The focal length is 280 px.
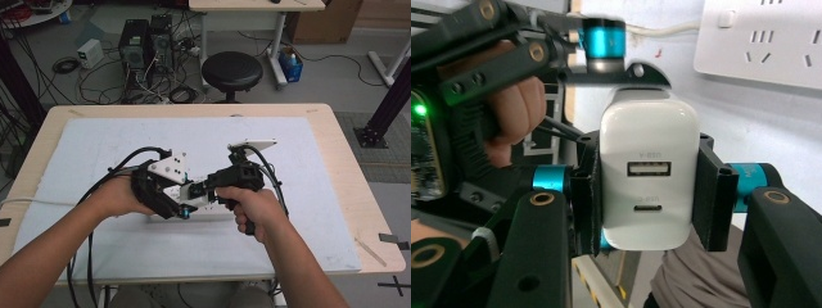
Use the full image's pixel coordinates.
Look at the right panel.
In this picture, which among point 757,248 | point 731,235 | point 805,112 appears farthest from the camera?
point 731,235

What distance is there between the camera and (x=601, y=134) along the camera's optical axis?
92 mm

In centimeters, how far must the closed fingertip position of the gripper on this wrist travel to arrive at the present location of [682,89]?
21.8

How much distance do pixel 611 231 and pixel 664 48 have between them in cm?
27.5

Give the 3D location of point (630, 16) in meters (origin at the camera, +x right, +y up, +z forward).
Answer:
(0.018, 0.184, 0.371)

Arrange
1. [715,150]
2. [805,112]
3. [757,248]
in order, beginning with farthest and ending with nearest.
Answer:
1. [715,150]
2. [805,112]
3. [757,248]

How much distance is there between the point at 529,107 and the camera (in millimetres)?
167

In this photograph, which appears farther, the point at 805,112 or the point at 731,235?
the point at 731,235

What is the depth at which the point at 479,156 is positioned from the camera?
0.435 feet

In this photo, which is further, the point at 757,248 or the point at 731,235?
the point at 731,235

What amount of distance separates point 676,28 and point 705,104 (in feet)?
0.30

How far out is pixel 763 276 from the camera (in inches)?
2.67

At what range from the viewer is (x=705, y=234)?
9.0cm

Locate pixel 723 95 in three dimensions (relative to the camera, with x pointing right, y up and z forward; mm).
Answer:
(101, 55, 264)

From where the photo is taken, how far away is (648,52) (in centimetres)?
34.8

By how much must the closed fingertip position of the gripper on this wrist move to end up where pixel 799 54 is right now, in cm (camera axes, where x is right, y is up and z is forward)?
(11.1, 7.1, 6.9)

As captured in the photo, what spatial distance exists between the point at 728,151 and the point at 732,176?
0.20 metres

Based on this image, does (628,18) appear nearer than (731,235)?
Yes

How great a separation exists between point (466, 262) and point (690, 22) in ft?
0.94

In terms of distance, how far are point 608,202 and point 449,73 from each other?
83 mm

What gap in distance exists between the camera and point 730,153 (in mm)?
262

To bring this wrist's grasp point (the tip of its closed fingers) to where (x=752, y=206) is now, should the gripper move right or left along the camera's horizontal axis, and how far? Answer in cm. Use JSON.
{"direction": "right", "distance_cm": 2.8}

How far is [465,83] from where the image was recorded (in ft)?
0.35

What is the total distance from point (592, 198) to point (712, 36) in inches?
8.18

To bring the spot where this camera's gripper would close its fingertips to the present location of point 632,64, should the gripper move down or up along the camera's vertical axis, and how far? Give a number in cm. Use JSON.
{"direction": "up", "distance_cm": 3.9}

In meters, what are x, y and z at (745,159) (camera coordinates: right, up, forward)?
(0.115, -0.005, 0.249)

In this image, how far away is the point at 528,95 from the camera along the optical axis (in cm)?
16.5
